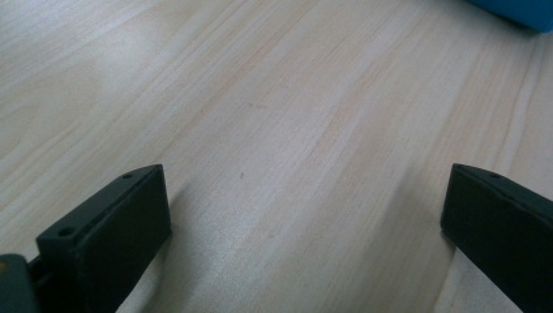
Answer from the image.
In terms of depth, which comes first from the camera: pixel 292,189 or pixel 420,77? pixel 292,189
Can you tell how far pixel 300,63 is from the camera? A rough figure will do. 5 inches
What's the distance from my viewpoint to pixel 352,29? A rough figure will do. 6 inches
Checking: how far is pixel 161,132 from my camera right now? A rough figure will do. 5 inches
